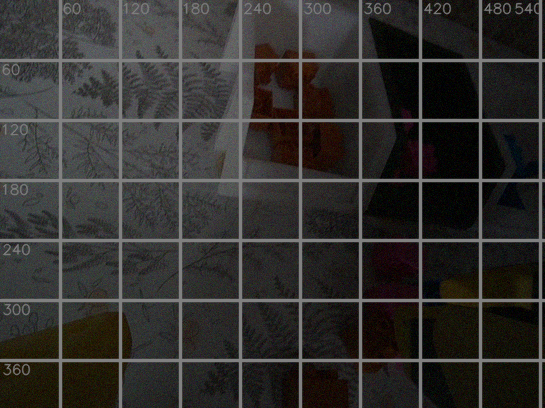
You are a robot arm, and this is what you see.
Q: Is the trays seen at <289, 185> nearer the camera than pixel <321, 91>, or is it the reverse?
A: trays seen at <289, 185>
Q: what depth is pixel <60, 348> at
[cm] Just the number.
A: 7.0
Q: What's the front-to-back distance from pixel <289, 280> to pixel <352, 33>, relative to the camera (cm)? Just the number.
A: 5.4
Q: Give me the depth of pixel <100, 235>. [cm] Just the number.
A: 21.5
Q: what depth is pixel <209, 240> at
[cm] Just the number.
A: 24.1
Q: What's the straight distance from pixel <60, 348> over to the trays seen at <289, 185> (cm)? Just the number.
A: 18.5
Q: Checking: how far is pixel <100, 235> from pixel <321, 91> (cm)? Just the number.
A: 22.7
